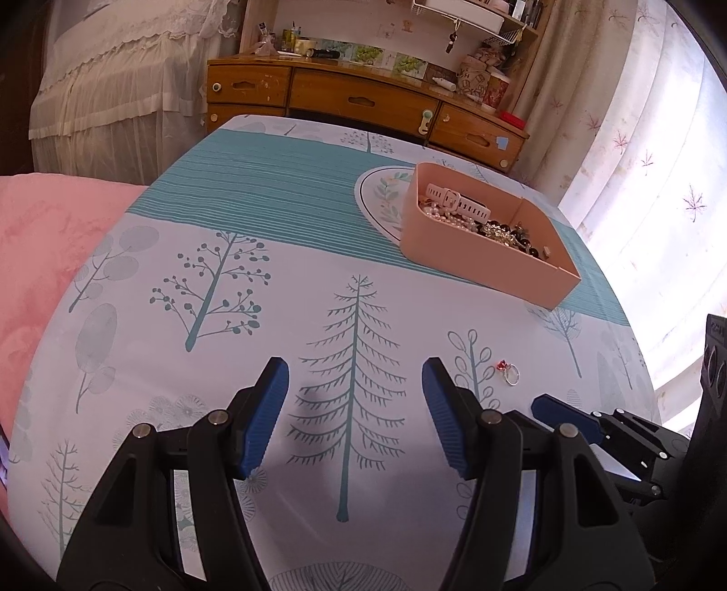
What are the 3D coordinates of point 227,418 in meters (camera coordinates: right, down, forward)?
(-0.039, 0.040, 0.071)

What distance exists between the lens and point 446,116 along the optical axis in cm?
75.2

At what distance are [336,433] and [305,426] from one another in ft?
0.055

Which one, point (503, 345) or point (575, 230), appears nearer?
point (503, 345)

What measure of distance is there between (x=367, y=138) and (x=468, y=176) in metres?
0.207

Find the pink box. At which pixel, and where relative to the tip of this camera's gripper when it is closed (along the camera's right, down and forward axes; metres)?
(482, 268), offset (0.106, -0.049, 0.088)

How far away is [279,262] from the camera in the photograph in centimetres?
19.9

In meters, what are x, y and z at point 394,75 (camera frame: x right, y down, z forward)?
(0.150, -0.843, 0.880)

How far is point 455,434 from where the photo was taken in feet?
0.242

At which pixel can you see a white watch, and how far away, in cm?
(457,202), 24.4 cm

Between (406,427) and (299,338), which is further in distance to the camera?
(299,338)

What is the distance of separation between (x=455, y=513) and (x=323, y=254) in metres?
0.198

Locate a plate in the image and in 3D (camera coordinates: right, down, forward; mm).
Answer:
(373, 196), at (18, -96, 287)

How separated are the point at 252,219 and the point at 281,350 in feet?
0.410

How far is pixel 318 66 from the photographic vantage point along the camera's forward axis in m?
0.676

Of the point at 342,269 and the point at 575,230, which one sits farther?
the point at 575,230

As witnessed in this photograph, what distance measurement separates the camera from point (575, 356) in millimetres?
201

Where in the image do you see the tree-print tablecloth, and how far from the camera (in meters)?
(205, 218), 0.212 meters

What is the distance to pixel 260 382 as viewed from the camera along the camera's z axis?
0.093m

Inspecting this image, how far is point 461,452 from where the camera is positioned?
67 mm

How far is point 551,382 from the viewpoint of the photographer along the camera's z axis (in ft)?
0.579
